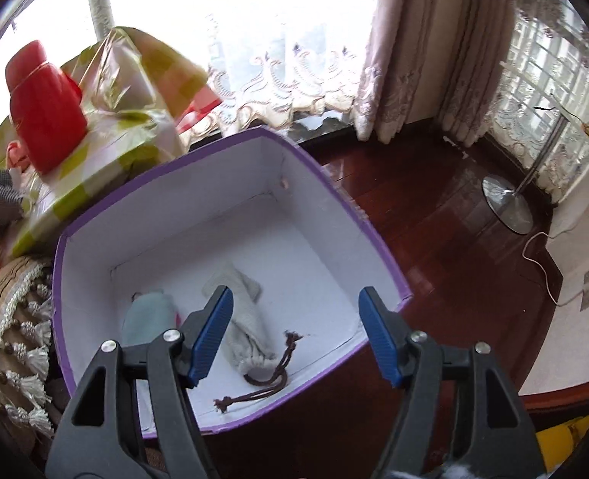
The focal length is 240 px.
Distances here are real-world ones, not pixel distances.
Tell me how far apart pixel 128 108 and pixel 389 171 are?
1.108 meters

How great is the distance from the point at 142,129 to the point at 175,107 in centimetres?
24.8

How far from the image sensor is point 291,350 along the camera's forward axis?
9.03 inches

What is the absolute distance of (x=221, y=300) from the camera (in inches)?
4.01

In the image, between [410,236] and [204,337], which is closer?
[204,337]

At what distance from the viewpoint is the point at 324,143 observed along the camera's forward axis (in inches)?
43.64

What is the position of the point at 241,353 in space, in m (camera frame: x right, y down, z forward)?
(-0.055, 0.119, 0.221)

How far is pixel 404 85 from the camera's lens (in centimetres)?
74.7

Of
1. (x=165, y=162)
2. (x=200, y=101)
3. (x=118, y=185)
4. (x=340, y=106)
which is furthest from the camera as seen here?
(x=340, y=106)

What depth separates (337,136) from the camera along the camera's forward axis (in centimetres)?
110.6

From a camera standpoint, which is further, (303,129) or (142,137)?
(303,129)

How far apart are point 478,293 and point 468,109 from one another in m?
1.022

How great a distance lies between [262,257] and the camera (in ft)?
0.972

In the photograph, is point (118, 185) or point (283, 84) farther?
point (283, 84)

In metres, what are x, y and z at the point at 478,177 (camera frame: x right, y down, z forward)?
(1.135, -0.365, 1.080)

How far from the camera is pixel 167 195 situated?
267mm

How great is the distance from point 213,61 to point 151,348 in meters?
0.869

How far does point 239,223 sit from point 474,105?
56.20 inches

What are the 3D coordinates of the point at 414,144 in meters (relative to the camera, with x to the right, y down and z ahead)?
(0.726, -0.563, 1.202)

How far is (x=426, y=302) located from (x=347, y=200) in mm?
749

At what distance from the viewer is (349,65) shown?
0.840 meters

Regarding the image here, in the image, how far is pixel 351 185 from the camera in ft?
3.353

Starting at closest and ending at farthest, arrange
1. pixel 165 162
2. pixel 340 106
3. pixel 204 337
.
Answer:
pixel 204 337
pixel 165 162
pixel 340 106
